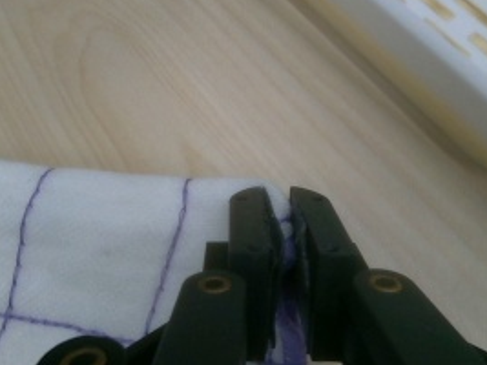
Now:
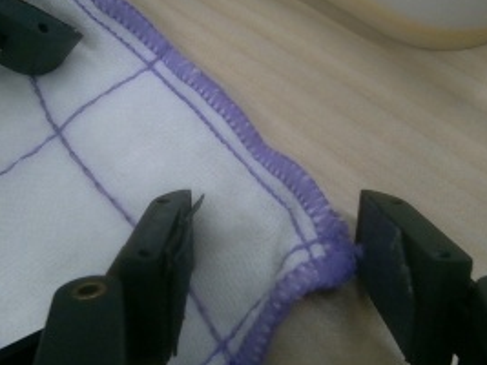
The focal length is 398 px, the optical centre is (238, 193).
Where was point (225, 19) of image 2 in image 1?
[321, 105]
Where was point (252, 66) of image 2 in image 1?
[339, 159]
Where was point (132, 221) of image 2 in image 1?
hidden
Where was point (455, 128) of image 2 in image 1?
out of view
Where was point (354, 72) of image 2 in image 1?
[434, 187]
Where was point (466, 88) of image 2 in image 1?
out of view
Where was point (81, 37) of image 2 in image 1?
moved
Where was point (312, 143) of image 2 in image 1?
[382, 248]
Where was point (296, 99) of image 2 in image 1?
[374, 202]
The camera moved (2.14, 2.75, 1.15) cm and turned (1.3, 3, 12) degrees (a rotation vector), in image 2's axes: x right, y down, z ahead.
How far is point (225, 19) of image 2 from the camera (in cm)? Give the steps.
Same point in image 1: (321, 105)
Lens distortion: small
Without the rotation = (321, 105) rotated by (-1.3, -3, -12) degrees = (280, 102)
Disparity in y = 102 − 19 = 83 px
Pixels from centre = 102 − 193 = -91 px
Depth = (focal length × move down − pixels from centre × move ahead) ÷ disparity = (398 × 2.75 − (-91) × 1.15) ÷ 83 = (1094.5 − (-104.65)) ÷ 83 = 1199.15 ÷ 83 = 14.4 cm
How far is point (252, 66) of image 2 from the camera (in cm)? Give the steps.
Same point in image 1: (339, 159)
Lens distortion: small
Without the rotation = (339, 159) rotated by (-1.3, -3, -12) degrees = (309, 151)
Disparity in y = 151 − 66 = 85 px
Pixels from centre = 151 − 193 = -42 px
Depth = (focal length × move down − pixels from centre × move ahead) ÷ disparity = (398 × 2.75 − (-42) × 1.15) ÷ 85 = (1094.5 − (-48.3)) ÷ 85 = 1142.8 ÷ 85 = 13.4 cm
